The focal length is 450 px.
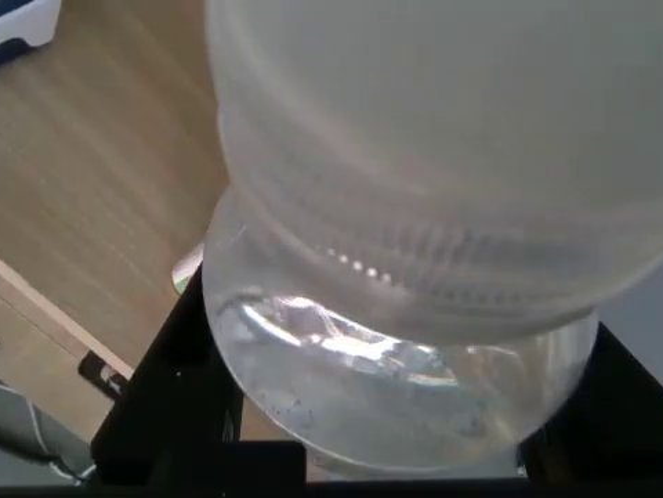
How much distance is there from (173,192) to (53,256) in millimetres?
122

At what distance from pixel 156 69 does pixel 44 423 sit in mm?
829

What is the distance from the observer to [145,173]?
41.8 centimetres

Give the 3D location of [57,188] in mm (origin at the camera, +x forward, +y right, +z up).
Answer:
(364, -225, 50)

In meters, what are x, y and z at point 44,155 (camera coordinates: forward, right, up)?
(0.364, -0.236, 0.077)

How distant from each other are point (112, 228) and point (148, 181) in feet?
0.195

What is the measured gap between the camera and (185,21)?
1.646 ft

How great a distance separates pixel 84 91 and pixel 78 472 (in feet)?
2.892

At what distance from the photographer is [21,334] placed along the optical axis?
49.5 cm

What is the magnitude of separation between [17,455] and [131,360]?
0.725 meters

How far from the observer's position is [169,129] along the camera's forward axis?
1.469 feet

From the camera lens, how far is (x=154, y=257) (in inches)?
15.78

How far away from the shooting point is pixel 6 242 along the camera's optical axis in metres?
0.329

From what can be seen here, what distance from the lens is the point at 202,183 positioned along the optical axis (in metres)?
0.455

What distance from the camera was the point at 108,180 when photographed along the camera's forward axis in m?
0.393

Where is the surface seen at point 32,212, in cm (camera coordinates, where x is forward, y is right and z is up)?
(34.7, -23.5, 2.9)

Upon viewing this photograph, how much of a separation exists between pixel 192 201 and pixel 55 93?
14.7cm

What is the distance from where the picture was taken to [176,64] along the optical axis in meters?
0.476
